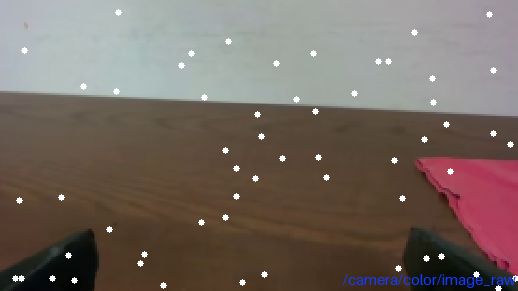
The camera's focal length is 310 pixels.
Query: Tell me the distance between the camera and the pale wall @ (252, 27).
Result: 57.3 cm
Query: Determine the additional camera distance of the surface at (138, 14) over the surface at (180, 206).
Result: 23.5 cm
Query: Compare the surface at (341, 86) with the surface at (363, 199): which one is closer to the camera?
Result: the surface at (363, 199)
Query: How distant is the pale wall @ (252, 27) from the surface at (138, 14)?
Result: 23.7 cm
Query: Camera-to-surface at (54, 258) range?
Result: 7.6 cm
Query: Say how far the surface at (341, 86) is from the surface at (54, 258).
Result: 56.9 cm
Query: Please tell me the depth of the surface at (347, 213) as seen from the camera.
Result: 35.7 cm
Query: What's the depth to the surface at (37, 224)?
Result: 35.9 cm
